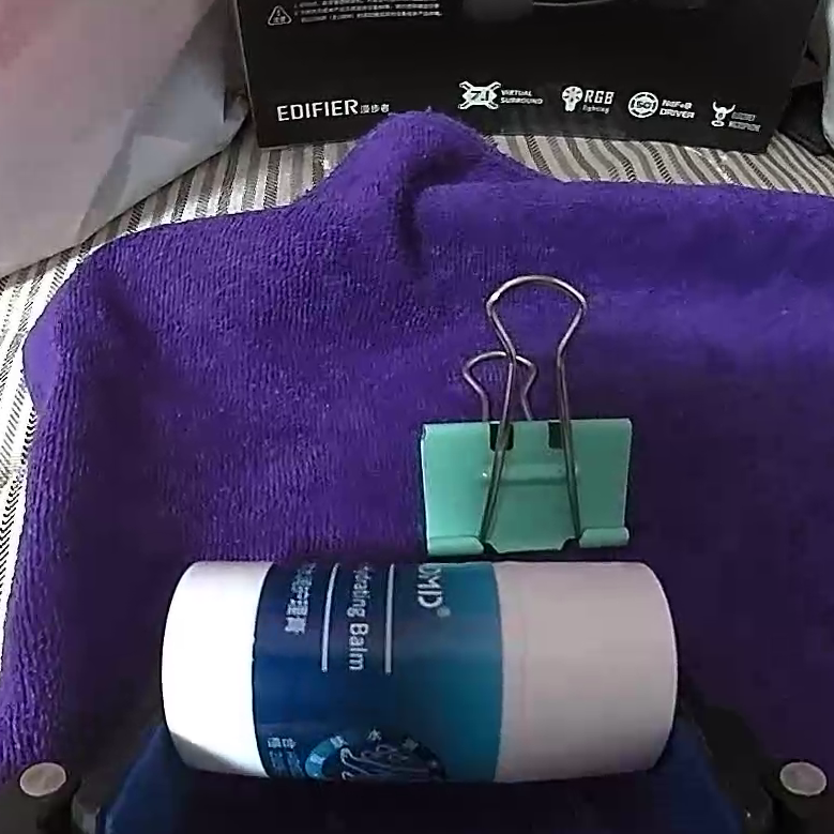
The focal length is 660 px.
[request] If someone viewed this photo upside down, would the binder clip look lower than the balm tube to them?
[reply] yes
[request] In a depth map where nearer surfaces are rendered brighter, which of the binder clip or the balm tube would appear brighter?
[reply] the balm tube
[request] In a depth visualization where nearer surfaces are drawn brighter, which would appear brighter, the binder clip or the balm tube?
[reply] the balm tube
